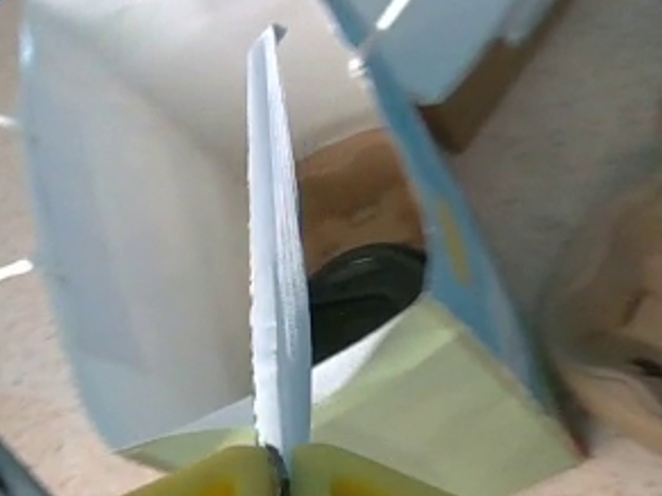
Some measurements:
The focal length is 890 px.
Q1. Assess if the point at (406, 238) is at a larger distance from the camera than the point at (5, 352).
A1. no

Q2. In terms of depth, which comes first from the camera: the point at (214, 93) or the point at (372, 137)?
A2. point at (214, 93)

Q3. Which is farther away in this picture, the point at (80, 270) or the point at (10, 479)?
A3. point at (10, 479)

Q4. Depth to the point at (456, 137), please. In millimeters, please. Just the number.
A4. 542

Q5. In the actual world, the point at (456, 137) is how far from the point at (406, 238)? In millimeters, please. Just the number.
A5. 69

